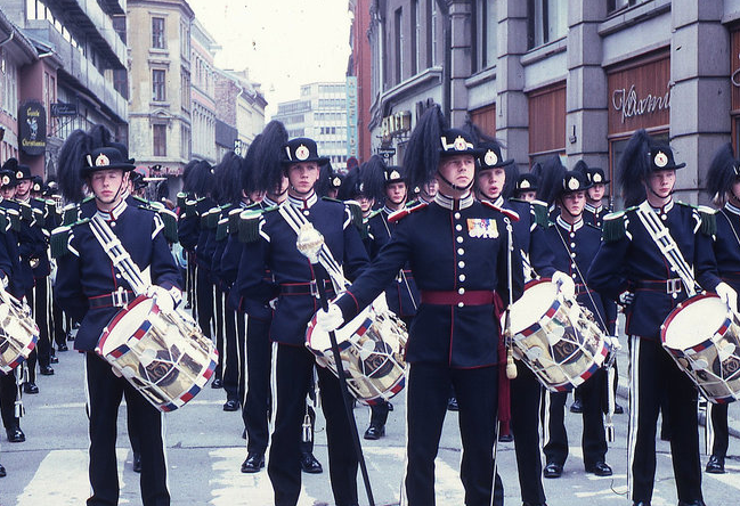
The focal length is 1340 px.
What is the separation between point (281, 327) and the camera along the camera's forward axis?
8296 millimetres

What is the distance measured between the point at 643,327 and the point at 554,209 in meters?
3.04

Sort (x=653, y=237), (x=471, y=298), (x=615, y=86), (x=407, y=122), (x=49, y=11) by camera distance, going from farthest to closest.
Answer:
(x=49, y=11)
(x=407, y=122)
(x=615, y=86)
(x=653, y=237)
(x=471, y=298)

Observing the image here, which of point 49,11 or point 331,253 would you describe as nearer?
point 331,253

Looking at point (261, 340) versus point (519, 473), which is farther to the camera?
point (261, 340)

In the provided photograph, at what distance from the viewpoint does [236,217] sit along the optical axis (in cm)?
949

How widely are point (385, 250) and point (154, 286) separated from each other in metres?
1.45

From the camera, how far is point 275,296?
344 inches

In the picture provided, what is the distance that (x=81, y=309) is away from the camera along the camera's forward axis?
818cm

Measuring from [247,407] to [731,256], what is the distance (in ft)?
12.0

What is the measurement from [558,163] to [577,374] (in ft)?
12.8

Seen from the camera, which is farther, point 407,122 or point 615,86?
point 407,122

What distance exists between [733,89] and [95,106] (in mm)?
50067

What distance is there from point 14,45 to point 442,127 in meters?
36.4

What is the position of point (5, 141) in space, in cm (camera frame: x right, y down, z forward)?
(-1130, -345, 4121)

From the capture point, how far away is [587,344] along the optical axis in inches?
306

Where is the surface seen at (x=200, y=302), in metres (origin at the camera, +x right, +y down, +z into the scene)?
(-2.00, 0.59, 15.78)

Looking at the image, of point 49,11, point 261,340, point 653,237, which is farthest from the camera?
point 49,11

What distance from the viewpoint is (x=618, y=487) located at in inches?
364

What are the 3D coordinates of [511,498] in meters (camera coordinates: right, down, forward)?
(0.92, 1.60, 8.77)

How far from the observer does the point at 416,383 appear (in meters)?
7.22

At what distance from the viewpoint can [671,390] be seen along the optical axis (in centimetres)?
828

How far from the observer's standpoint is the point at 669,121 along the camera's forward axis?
19.3m
